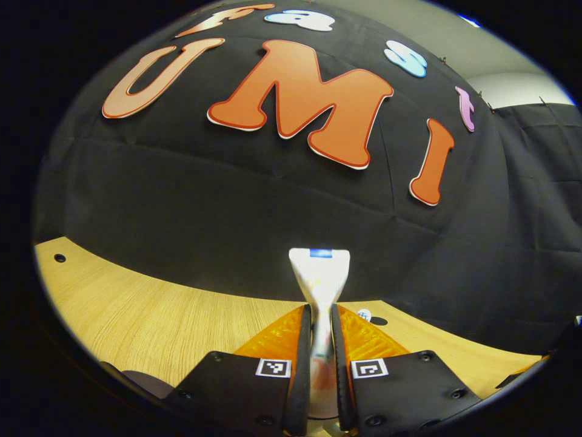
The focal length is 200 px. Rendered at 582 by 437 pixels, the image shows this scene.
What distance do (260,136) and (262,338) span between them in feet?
1.239

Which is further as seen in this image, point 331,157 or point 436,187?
point 436,187

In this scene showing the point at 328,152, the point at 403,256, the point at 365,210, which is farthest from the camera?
the point at 403,256

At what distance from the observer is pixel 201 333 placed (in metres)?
0.257

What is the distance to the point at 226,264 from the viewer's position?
1.331 ft

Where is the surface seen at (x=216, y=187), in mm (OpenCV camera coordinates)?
(-150, -69, 360)

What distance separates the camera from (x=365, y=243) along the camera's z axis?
0.483 metres

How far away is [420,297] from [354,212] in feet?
1.790

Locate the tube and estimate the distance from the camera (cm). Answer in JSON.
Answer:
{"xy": [319, 273], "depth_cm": 12.5}

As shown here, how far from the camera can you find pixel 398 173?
1.492 feet

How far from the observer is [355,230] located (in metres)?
0.467

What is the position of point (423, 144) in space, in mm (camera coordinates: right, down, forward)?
(402, -269, 452)

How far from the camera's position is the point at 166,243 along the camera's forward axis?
355mm

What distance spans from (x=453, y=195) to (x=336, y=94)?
60.5 cm

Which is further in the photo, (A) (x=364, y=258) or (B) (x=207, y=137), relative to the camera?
(A) (x=364, y=258)

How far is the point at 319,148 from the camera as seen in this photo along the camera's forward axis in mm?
388

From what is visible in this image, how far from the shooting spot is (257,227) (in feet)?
1.323

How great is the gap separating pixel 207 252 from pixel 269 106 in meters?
0.372
